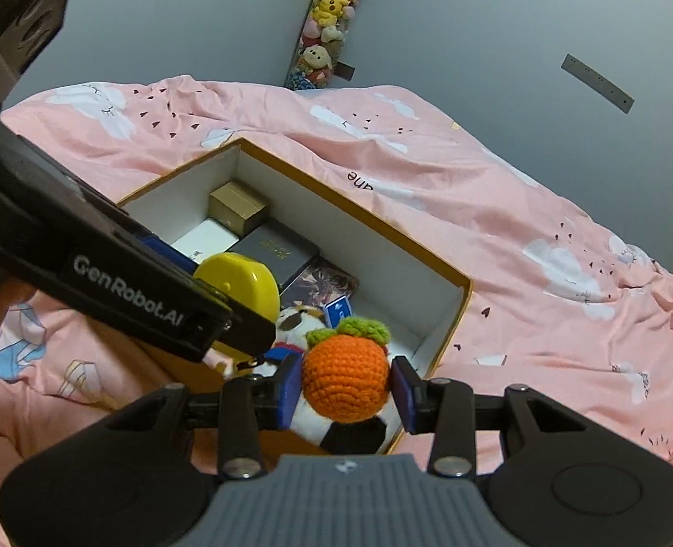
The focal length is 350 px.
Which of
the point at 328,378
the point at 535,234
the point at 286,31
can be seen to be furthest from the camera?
the point at 286,31

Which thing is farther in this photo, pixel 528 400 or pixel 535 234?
pixel 535 234

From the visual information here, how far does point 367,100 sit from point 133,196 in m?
0.787

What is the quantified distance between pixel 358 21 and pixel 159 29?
3.758ft

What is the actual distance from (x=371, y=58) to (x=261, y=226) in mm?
1853

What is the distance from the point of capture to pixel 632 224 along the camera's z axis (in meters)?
1.402

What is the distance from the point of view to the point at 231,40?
4.758ft

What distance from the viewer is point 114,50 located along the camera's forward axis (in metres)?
0.996

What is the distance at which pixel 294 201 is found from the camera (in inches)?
15.14

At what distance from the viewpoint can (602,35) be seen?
1.094 m

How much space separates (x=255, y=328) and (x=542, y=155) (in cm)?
189.6

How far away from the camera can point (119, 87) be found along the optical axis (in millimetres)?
502

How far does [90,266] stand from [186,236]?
1.090 feet

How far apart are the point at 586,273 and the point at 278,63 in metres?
1.939

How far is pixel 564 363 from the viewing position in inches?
15.63

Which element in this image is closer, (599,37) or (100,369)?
(100,369)

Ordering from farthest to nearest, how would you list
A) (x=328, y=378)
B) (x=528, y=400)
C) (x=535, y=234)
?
1. (x=535, y=234)
2. (x=328, y=378)
3. (x=528, y=400)

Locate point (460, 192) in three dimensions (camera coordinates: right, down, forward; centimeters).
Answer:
(20.8, -13.7, 57.4)

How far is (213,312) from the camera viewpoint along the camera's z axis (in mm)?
94

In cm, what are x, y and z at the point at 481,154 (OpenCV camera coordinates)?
(29.3, -24.4, 66.4)

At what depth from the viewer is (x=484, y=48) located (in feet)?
4.823

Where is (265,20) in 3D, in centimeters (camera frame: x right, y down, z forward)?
(-38.1, -131.5, 151.1)

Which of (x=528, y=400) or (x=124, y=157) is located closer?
(x=528, y=400)
